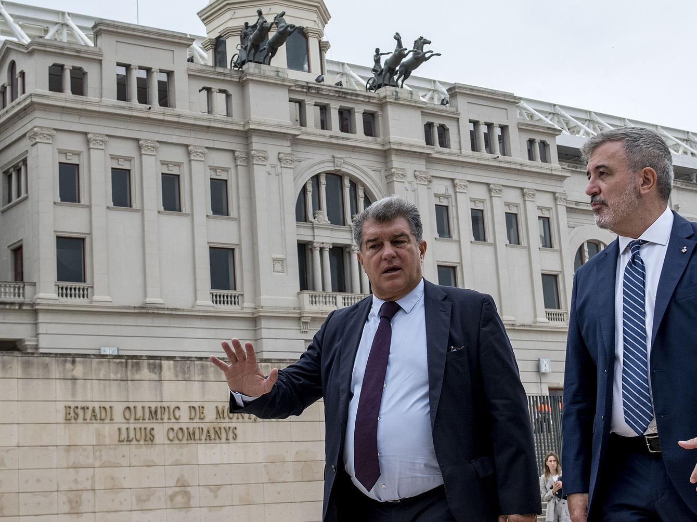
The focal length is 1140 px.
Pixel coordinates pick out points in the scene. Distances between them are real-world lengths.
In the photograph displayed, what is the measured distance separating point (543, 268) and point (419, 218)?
155 ft

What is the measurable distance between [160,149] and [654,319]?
1542 inches

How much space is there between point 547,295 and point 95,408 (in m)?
35.0

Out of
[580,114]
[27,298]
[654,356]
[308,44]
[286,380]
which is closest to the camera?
[654,356]

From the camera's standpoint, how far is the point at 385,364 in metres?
5.36

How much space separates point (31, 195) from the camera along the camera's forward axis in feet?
132

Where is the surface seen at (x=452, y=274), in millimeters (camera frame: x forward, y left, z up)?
(49323, -4518, -589)

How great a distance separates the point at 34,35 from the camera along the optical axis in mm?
54884

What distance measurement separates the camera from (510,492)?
506 centimetres

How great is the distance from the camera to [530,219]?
52190mm

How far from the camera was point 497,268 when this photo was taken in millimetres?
50454

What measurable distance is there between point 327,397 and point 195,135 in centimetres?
3866

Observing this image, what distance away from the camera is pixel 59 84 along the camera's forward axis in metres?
41.1

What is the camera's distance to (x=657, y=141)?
5.36 meters

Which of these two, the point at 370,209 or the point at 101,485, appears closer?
the point at 370,209

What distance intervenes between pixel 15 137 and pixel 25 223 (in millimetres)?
3333

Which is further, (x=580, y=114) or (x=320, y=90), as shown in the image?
(x=580, y=114)

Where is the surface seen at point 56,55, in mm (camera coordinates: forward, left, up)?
(40901, 10366, 7333)

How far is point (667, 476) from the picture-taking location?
4.59 meters

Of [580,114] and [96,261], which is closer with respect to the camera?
[96,261]

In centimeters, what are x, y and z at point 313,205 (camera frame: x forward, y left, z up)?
(4682, 144, 229)

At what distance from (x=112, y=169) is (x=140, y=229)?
2417 millimetres

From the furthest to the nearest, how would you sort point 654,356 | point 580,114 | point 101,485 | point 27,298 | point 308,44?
point 580,114 → point 308,44 → point 27,298 → point 101,485 → point 654,356
